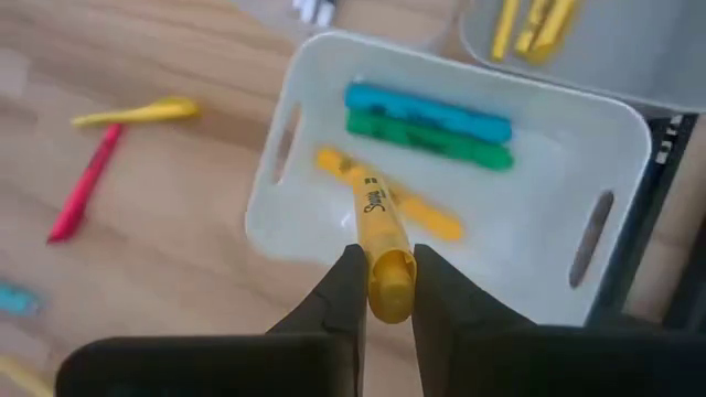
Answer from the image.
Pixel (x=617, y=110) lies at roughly 0.178 m from the camera.
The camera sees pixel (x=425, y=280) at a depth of 0.082 m.
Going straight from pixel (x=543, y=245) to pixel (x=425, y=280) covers 0.193 m.
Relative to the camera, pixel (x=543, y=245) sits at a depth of 0.238 m.
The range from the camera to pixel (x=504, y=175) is 0.255 m.
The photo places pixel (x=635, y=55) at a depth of 0.239 m.
